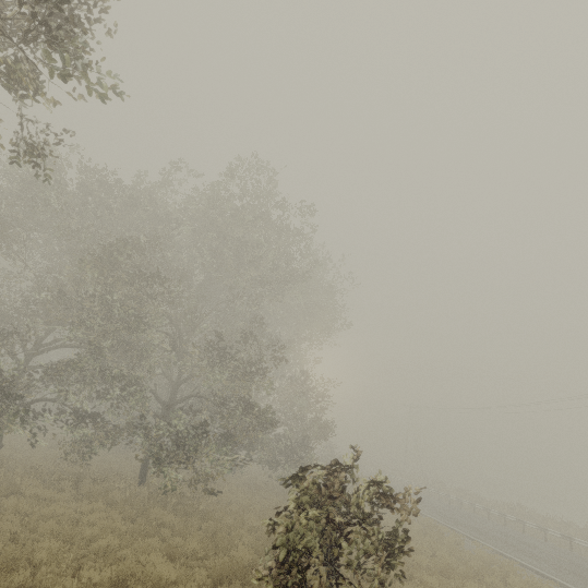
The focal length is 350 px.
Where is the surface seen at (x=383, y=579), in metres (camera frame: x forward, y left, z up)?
(7.28, -1.94, -6.17)

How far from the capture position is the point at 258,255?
721 inches

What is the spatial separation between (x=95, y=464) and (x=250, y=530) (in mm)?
10696

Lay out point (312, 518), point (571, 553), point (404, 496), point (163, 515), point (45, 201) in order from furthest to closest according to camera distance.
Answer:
point (571, 553), point (45, 201), point (163, 515), point (404, 496), point (312, 518)

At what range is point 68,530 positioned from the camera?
928 cm

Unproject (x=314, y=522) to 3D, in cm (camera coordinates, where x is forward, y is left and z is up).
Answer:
(671, -42, -448)

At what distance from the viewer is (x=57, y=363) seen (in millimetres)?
14287

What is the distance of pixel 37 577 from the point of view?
24.5ft

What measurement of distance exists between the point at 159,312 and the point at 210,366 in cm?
347

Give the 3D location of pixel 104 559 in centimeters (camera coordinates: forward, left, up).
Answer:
(853, 461, -648)

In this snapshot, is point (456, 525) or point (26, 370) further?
point (456, 525)

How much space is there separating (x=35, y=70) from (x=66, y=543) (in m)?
10.5

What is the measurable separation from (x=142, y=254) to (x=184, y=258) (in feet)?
19.8

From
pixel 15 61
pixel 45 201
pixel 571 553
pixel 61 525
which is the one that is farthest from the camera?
pixel 571 553

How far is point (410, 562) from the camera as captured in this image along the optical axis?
12.9 metres

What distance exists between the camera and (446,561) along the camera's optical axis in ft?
42.9

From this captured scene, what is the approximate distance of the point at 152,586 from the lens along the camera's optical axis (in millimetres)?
7116

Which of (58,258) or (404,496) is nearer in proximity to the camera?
(404,496)

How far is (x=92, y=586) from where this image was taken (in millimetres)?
7441

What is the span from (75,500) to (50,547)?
260 inches

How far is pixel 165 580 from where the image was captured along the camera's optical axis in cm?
774

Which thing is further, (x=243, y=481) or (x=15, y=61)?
(x=243, y=481)

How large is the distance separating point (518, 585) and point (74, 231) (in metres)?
22.7
